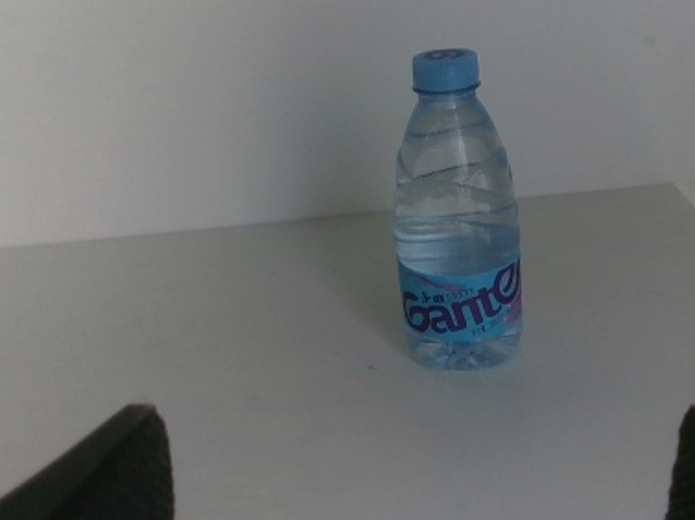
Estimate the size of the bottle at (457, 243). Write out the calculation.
Actual span ~ 16.3 cm
Edges: (451, 50), (461, 369)
Span in pixels = sqrt((461 - 451)**2 + (369 - 50)**2) = 319 px
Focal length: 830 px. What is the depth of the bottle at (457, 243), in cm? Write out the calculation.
Distance = focal length * actual span / span in pixels = 830 * 16.3 / 319 = 42.4 cm
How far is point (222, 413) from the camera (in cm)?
42.6
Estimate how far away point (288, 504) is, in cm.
36.2
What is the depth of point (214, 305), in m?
0.534
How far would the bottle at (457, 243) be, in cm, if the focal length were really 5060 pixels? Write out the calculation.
Distance = focal length * actual span / span in pixels = 5060 * 16.3 / 319 = 258.6 cm
